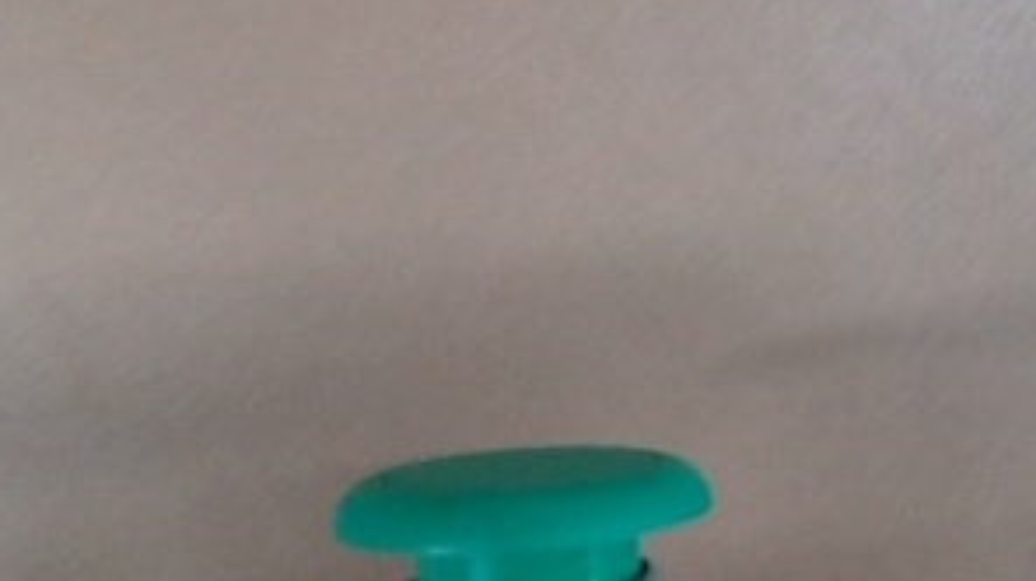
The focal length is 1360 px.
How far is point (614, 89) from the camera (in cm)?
20.8
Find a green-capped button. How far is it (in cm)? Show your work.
Pixel: (516, 533)
Edges: (348, 545), (687, 522)
Size in pixels = sqrt((687 - 348)^2 + (545 - 522)^2) = 340 px
Actual size: about 3.4 cm
Distance from the camera = focal length * actual size / size in pixels = 1360 * 3.4 / 340 = 13.6 cm
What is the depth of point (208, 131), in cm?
20.9
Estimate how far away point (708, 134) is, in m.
0.209
